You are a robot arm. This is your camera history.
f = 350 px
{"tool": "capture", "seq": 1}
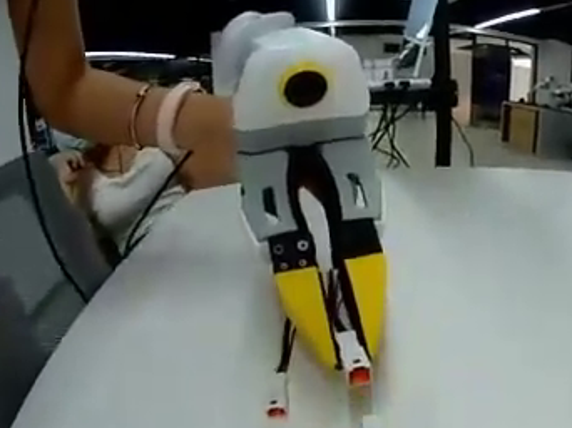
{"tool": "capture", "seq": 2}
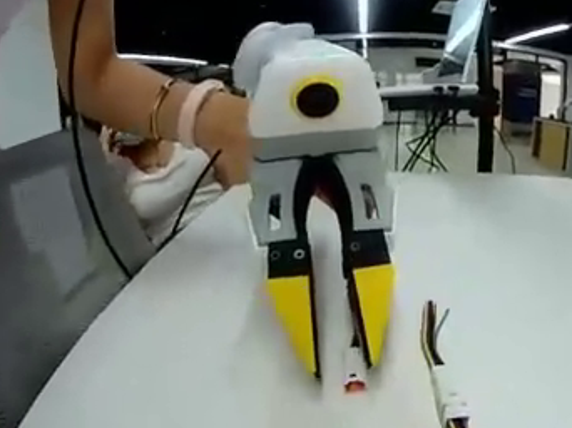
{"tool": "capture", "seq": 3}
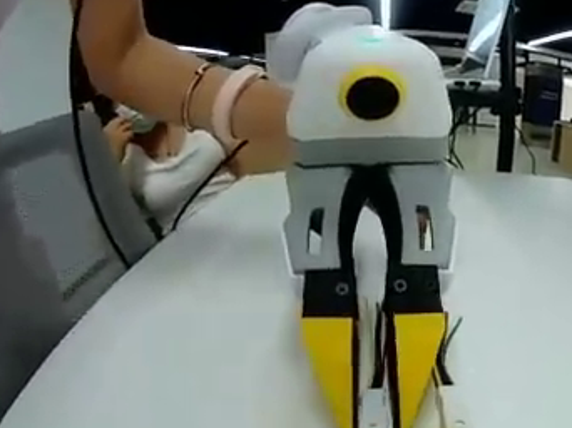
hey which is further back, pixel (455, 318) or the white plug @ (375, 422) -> pixel (455, 318)
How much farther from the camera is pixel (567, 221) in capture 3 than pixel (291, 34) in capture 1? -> 11.4 cm
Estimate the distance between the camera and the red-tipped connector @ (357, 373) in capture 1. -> 13.6 cm
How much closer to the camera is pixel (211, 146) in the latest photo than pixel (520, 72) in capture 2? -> 372.8 cm
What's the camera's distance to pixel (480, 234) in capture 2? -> 29.5 cm
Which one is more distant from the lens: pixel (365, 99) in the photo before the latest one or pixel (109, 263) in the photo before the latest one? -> pixel (109, 263) in the photo before the latest one
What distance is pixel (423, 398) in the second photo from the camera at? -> 13.3 cm
